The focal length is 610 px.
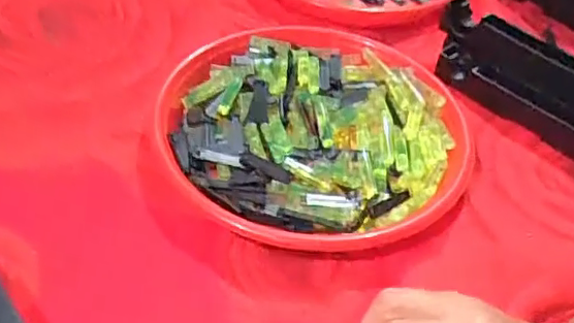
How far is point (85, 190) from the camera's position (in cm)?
46.3

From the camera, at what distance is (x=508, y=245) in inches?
17.59

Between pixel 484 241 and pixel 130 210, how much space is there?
0.851ft

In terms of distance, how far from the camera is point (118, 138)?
49.0 centimetres

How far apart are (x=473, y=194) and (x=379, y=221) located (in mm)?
90

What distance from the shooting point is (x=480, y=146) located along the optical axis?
0.51m

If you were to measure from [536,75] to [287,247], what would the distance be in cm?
29.3

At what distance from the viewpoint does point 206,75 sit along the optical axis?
20.77 inches

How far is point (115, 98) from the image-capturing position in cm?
52.2

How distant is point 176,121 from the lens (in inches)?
19.33

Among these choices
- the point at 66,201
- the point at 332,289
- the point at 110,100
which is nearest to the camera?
the point at 332,289

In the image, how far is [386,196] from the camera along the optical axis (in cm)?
45.4

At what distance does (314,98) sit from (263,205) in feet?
0.40

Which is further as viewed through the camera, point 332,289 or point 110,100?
point 110,100

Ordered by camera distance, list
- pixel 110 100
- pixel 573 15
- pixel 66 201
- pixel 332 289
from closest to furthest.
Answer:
pixel 332 289, pixel 66 201, pixel 110 100, pixel 573 15

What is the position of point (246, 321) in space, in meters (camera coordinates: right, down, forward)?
(-0.026, 0.102, 0.390)

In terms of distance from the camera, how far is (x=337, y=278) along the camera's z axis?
41.2cm

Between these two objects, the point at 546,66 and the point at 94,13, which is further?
the point at 94,13

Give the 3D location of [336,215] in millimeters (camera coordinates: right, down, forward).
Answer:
(35, 39, 441)

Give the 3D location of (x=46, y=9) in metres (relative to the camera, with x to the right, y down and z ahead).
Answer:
(-0.255, -0.161, 0.634)

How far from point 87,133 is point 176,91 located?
0.266 ft

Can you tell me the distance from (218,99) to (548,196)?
28.0 centimetres
